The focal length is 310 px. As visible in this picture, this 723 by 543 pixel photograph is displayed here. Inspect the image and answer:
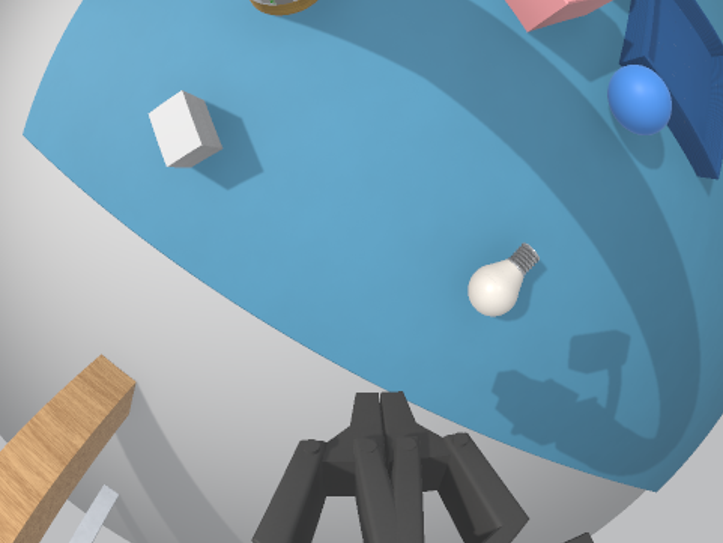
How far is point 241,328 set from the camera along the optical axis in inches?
34.91

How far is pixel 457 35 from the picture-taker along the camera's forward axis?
0.156 meters

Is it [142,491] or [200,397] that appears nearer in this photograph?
[200,397]

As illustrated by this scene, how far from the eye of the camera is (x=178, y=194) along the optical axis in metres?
0.181

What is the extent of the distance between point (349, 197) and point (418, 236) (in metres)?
0.051

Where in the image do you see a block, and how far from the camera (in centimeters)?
(184, 130), 14.1 centimeters

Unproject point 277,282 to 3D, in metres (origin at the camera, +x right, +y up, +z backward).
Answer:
(-0.057, -0.007, -0.202)

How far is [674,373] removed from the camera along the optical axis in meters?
0.265

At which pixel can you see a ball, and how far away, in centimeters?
[639, 100], 12.5 centimeters

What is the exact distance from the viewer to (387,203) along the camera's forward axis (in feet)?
0.621

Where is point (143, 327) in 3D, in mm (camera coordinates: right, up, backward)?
(-768, -197, -879)

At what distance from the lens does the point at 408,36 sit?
15.6cm

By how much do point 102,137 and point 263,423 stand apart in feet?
3.586

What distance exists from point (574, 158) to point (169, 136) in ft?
0.905

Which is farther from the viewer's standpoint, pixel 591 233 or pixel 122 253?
pixel 122 253

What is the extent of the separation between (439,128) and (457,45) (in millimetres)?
63

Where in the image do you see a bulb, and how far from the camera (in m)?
(501, 282), 0.175 m

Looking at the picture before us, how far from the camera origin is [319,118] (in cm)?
17.2

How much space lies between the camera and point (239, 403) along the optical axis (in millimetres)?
978

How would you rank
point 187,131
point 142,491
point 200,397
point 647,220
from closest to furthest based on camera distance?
point 187,131 < point 647,220 < point 200,397 < point 142,491
